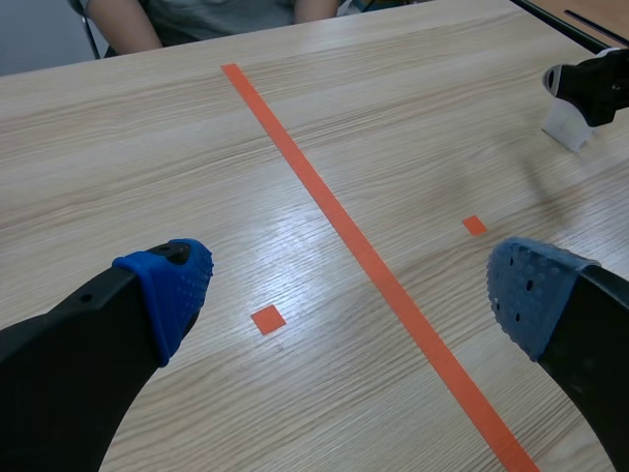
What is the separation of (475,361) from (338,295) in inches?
4.53

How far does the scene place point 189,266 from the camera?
104 mm

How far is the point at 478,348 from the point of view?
1.022 ft

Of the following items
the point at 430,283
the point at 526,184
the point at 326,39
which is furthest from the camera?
the point at 326,39

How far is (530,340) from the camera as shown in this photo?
10.0cm

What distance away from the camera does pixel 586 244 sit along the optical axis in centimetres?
38.7

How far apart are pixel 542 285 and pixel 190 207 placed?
1.049 feet

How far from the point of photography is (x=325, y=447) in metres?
0.259

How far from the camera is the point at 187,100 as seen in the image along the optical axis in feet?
1.490

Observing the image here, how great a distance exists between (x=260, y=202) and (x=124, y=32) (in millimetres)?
493

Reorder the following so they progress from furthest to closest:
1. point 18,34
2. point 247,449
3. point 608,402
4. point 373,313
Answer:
point 18,34
point 373,313
point 247,449
point 608,402

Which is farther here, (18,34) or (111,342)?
(18,34)

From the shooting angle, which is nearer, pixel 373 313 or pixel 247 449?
pixel 247 449

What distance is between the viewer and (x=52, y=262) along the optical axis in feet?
1.049

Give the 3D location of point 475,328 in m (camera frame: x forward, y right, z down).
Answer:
(0.321, 0.128, 0.074)

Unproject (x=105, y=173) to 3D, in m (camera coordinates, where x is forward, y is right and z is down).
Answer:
(0.380, -0.196, -0.058)

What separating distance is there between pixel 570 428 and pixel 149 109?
1.567ft

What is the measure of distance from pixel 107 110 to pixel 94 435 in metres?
0.430

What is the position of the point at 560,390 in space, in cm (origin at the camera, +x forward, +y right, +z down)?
(29.5, 18.2, 11.5)

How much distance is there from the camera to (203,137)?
1.382 feet

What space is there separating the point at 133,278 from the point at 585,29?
2.773ft

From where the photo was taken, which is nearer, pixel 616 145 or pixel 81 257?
pixel 81 257

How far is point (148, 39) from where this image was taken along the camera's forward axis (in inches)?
26.70
